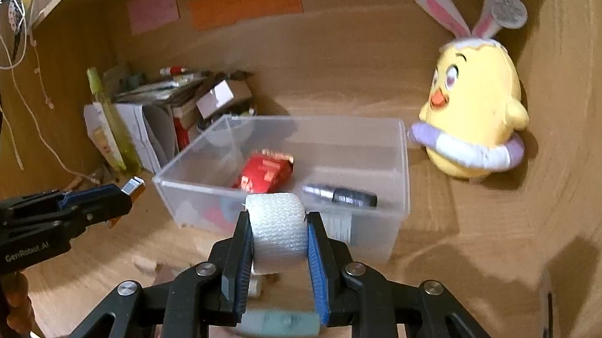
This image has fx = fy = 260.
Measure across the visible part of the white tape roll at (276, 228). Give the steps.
Physical size: about 3.6 cm
Edge pixels: (273, 193), (283, 268)
Size in pixels = sqrt((283 - 273)^2 + (268 - 193)^2) = 76 px
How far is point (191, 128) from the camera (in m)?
0.435
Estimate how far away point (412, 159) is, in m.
0.338
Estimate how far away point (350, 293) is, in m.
0.067
